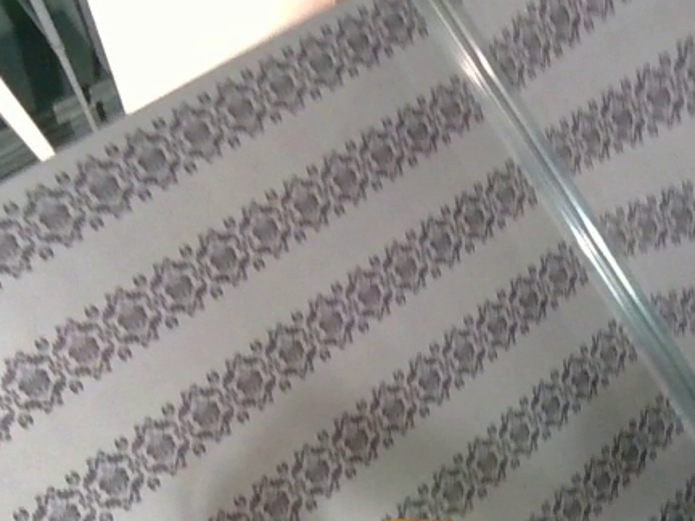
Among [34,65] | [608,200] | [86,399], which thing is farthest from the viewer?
[34,65]

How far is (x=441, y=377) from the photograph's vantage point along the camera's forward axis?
2.625 feet

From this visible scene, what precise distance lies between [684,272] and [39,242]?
0.756 metres

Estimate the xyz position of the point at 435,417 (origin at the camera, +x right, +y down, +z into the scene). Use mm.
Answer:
(112, 200, 791)

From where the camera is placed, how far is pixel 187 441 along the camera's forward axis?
0.720 metres

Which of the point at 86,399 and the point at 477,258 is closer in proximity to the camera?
the point at 86,399

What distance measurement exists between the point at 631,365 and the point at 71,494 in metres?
0.731

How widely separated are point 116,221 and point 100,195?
32mm

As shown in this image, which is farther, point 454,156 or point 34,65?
point 34,65

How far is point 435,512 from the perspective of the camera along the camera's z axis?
2.539 ft

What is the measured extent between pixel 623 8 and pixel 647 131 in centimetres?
13.6

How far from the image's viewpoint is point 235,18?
354.6cm

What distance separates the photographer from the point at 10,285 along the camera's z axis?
2.288 ft

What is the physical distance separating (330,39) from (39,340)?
1.606 feet

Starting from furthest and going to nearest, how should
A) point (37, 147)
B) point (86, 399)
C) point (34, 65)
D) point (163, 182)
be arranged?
point (34, 65), point (37, 147), point (163, 182), point (86, 399)

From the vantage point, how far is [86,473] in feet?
2.269

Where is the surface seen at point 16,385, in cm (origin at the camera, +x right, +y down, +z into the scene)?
(-34.5, 13.2, 68.8)

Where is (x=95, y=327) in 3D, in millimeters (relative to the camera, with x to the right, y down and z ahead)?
(-273, 74, 713)

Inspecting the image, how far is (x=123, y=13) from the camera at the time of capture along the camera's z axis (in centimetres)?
298.1

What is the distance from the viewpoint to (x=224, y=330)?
745 millimetres

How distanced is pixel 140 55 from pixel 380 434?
3069 millimetres

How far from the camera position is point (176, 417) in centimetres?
72.1
